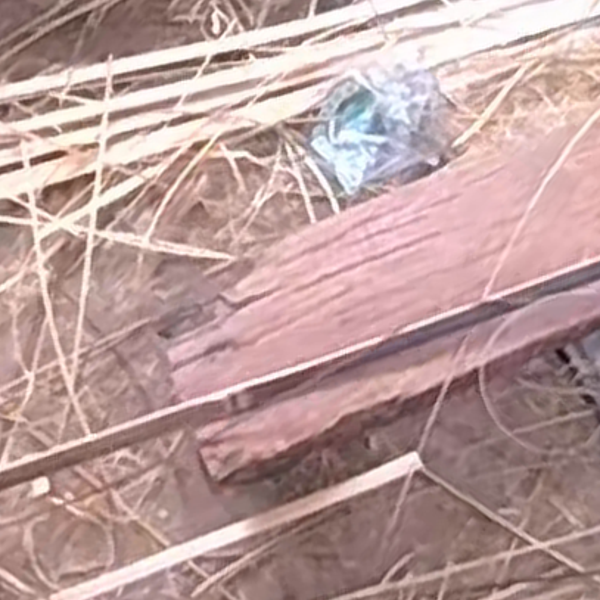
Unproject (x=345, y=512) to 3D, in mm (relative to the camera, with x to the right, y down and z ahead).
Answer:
(27, 120, 684)

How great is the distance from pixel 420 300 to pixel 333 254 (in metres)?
0.052

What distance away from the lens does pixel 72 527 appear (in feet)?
2.228

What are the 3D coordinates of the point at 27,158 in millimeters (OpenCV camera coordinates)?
(-171, -89, 726)

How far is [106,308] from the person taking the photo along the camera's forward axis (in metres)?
0.714

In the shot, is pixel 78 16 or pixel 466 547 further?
pixel 78 16

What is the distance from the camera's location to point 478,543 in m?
0.670

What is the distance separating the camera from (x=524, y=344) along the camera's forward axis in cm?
60.6

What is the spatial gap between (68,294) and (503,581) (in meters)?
0.303

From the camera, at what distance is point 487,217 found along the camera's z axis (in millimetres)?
618

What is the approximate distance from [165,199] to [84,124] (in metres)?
0.071

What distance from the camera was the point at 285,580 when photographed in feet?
2.192

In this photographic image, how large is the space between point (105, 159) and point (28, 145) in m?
0.049

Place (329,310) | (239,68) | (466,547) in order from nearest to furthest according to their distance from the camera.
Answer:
1. (329,310)
2. (466,547)
3. (239,68)

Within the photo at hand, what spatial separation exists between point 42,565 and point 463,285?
286 millimetres

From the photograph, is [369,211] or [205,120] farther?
[205,120]

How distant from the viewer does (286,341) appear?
60.4cm

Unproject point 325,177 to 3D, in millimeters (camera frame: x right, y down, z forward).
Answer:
(16, -78, 729)

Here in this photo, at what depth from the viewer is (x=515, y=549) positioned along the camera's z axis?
26.25 inches

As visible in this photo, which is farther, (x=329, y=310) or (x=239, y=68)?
(x=239, y=68)

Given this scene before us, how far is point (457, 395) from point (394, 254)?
115 mm

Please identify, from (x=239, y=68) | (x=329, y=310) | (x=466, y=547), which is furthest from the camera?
(x=239, y=68)

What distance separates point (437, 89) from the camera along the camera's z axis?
0.738 m
